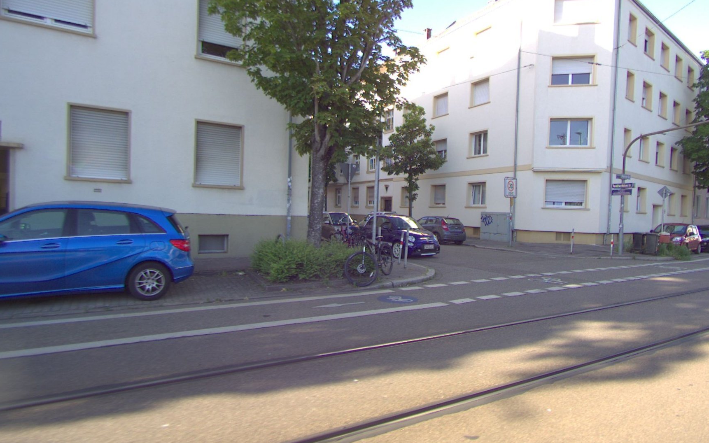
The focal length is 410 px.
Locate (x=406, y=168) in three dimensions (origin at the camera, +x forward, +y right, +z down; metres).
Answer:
(28.16, 3.65, -3.54)

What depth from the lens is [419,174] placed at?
30888mm

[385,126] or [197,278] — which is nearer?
[197,278]

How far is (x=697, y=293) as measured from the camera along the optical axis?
8.19m

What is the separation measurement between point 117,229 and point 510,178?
18.3 meters

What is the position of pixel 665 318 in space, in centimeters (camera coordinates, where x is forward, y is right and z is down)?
(615, 479, 143)

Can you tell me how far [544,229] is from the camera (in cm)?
2238

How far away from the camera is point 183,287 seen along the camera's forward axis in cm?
745

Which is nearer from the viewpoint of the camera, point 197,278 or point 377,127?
point 197,278

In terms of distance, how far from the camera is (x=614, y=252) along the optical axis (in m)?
16.0

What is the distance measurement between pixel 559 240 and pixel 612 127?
713cm

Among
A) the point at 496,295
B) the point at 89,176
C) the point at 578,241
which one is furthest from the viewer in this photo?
the point at 578,241

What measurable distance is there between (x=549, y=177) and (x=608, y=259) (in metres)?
9.38

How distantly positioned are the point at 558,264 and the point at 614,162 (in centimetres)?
1480

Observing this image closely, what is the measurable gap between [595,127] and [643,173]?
7.64 m

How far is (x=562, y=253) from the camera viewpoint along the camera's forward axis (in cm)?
1580

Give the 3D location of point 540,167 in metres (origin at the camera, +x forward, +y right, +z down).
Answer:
(22.01, 10.18, -2.86)

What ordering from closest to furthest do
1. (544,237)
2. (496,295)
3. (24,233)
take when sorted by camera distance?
(24,233) → (496,295) → (544,237)

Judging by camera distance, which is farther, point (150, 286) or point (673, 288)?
point (673, 288)

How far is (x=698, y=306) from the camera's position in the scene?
276 inches

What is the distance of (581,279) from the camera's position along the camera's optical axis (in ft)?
30.7

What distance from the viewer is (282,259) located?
821cm

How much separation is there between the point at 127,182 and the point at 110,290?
369 cm
